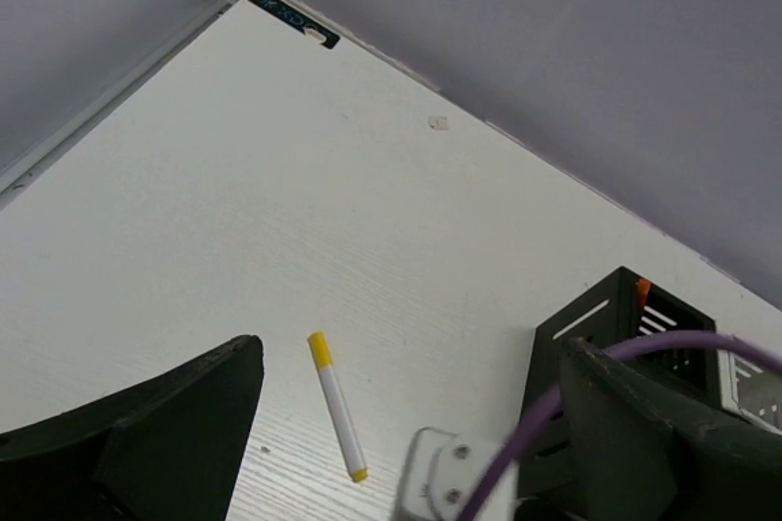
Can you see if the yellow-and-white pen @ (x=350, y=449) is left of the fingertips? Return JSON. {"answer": true}
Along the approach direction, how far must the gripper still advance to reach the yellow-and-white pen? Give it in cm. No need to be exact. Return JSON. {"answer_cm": 8}
